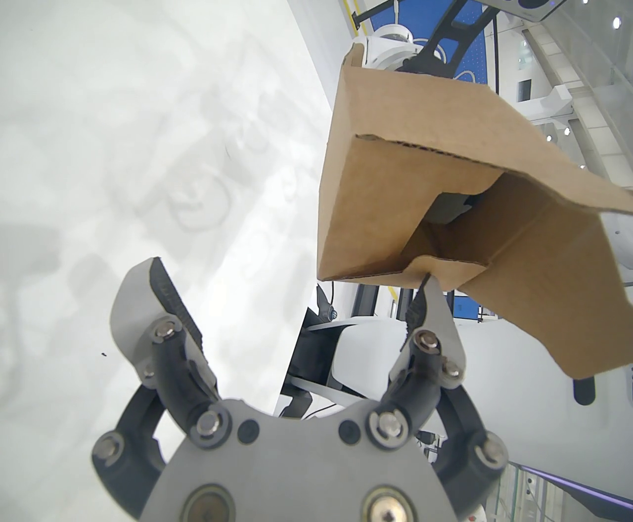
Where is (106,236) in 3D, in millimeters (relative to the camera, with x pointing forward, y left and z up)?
(200, 172, 25)

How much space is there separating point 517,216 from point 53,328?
30.0cm

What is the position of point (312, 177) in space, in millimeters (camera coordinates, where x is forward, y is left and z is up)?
(492, -21, 182)

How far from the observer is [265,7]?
1.181 ft

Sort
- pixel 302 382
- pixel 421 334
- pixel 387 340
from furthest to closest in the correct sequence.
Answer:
pixel 302 382 > pixel 387 340 > pixel 421 334

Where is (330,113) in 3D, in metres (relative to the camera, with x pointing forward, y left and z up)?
(0.549, -0.064, 0.356)

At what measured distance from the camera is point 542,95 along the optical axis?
357.2cm

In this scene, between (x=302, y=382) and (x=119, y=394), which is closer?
(x=119, y=394)

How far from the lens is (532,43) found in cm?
333.0

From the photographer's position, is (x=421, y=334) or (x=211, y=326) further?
(x=211, y=326)

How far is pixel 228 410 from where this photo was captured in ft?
0.198

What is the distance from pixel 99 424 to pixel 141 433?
0.195m

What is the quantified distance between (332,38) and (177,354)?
262.6 centimetres

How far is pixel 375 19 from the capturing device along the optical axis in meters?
2.146

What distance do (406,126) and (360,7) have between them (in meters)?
3.278

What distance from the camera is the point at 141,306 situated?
8.6 centimetres

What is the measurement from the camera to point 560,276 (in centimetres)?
8.3

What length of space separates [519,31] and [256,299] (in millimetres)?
6003

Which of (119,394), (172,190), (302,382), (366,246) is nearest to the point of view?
(366,246)

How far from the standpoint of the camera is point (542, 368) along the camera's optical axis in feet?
0.965

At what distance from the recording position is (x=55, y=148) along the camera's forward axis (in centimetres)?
16.8

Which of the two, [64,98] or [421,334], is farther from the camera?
[64,98]

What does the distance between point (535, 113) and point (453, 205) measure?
18.960ft
